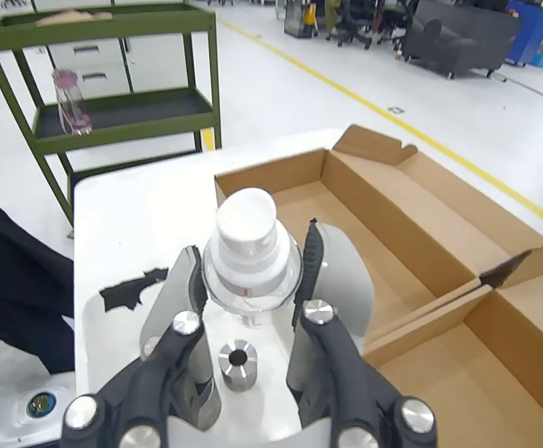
**Question:** 90 centimetres — is pixel 514,198 closer than that to the camera?
**Answer:** No

**Question:** Report the depth value at the metal bushing near 238,363. Report lengths in centimetres. Just the number.
**Answer:** 28.2

**Question:** Is pixel 534,28 or pixel 529,308 the nearer one?
**Answer:** pixel 529,308

**Question:** I wonder if pixel 233,96 is further away from the camera than pixel 24,277.
**Answer:** Yes

